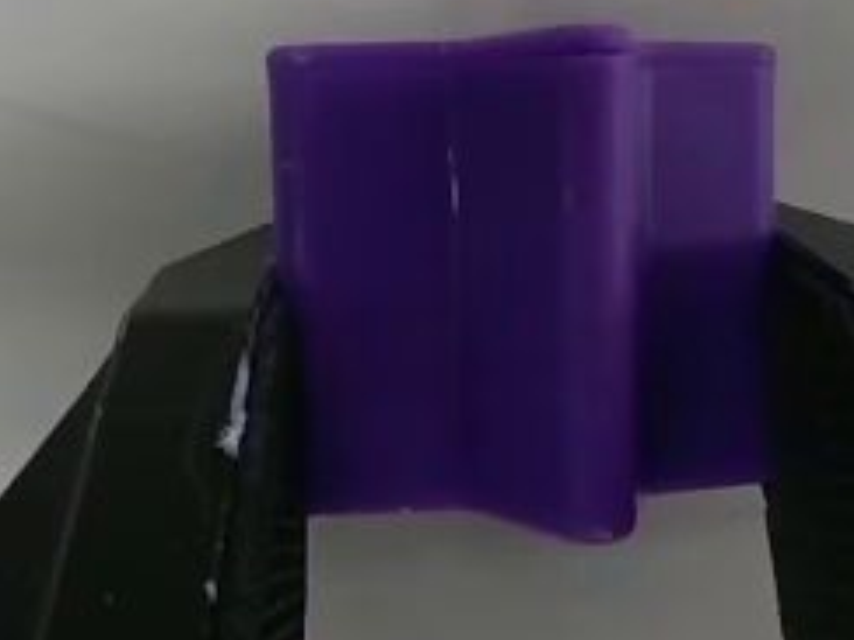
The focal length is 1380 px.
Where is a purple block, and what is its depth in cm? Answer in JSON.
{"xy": [523, 218], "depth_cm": 8.1}
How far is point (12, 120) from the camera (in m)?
0.104
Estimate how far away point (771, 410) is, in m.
0.086
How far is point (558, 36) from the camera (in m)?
0.080
